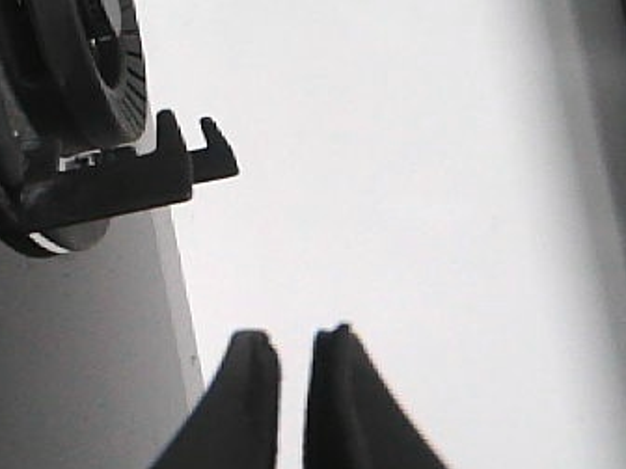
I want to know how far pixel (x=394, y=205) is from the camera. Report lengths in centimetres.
Approximately 59.4 cm
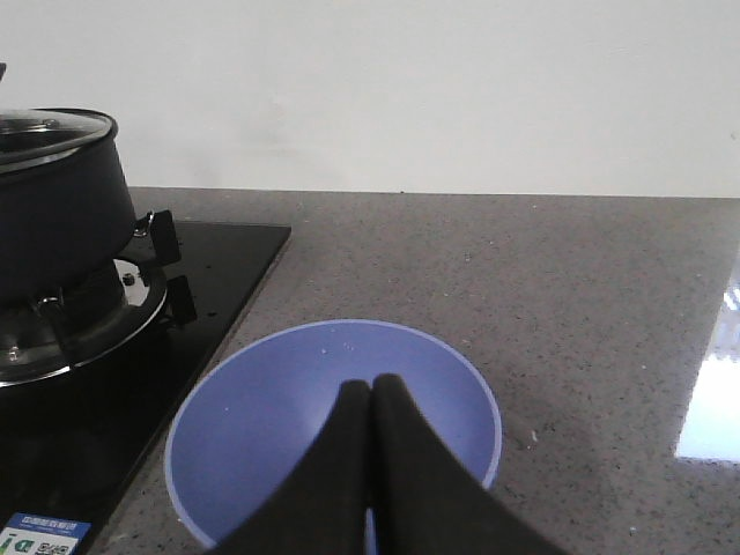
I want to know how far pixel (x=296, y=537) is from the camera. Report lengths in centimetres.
Approximately 6.4 cm
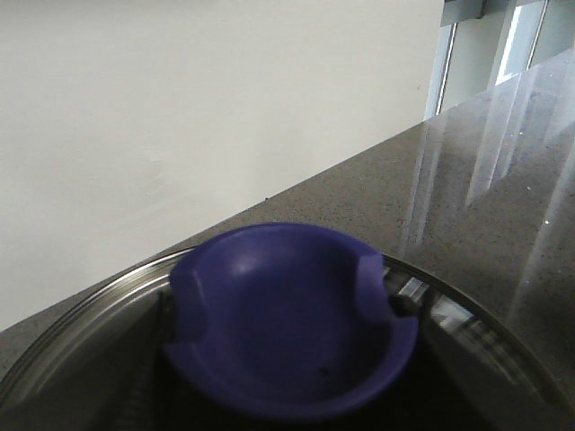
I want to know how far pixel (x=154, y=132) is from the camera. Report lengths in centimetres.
Approximately 38.7 cm
